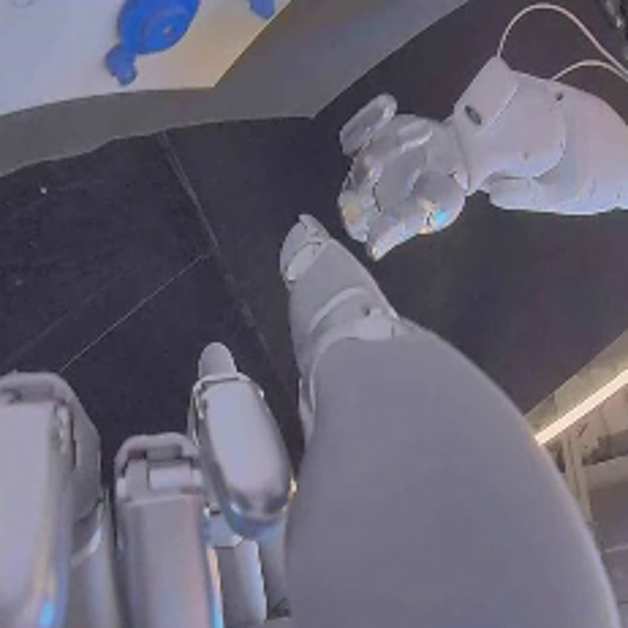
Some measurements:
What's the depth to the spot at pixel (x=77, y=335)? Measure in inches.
27.9 in
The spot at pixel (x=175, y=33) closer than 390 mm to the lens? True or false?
true
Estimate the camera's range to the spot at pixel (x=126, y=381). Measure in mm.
760 mm
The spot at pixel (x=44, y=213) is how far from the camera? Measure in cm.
70.0 cm
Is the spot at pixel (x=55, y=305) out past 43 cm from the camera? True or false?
true
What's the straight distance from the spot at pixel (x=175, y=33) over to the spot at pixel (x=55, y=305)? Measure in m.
0.644 m
